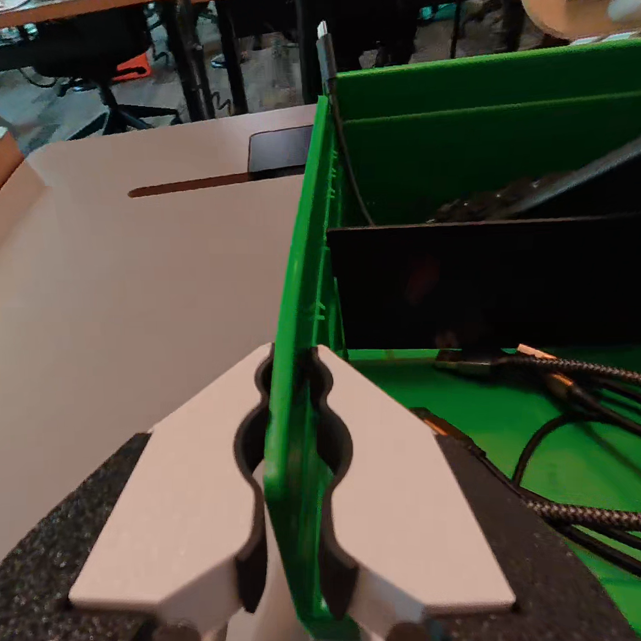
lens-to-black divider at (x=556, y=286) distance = 218 millimetres
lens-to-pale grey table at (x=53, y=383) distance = 263 millimetres
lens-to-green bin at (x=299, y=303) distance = 142 millimetres
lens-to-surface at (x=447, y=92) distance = 299 millimetres
